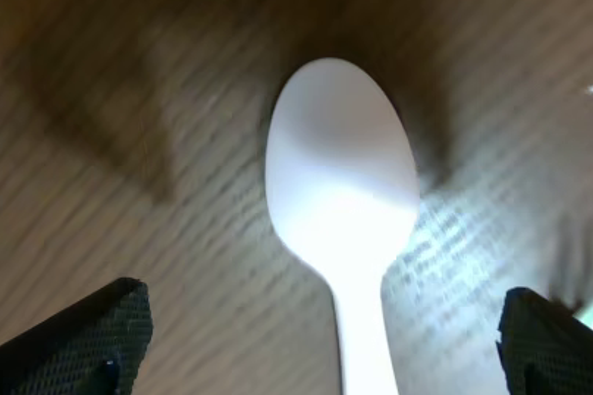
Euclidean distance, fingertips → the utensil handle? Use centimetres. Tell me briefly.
About 5.7 centimeters.

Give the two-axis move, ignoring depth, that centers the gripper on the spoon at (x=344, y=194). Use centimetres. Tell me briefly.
Slide 0.5 centimeters to the right and 1.7 centimeters up.

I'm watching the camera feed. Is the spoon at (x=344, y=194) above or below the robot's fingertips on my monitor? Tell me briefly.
In the picture, the spoon at (x=344, y=194) is above the robot's fingertips.

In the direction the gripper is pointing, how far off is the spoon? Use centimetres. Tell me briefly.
About 2.2 centimeters, forward only.

